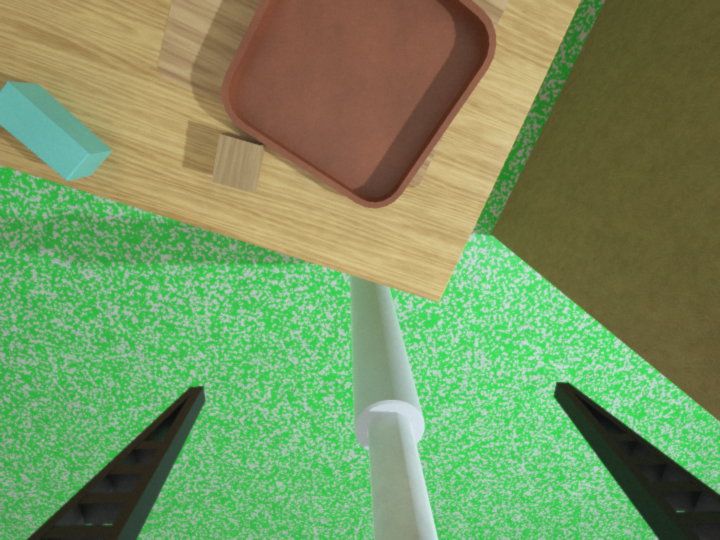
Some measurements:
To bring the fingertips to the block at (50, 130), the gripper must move 27 cm to the left, 7 cm up and 27 cm forward.
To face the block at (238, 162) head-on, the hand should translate 11 cm to the left and 4 cm up.
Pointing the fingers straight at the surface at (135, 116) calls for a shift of 21 cm to the left and 8 cm up.
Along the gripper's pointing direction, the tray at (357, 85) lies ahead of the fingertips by 31 cm.
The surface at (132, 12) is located 40 cm from the end effector's fingertips.
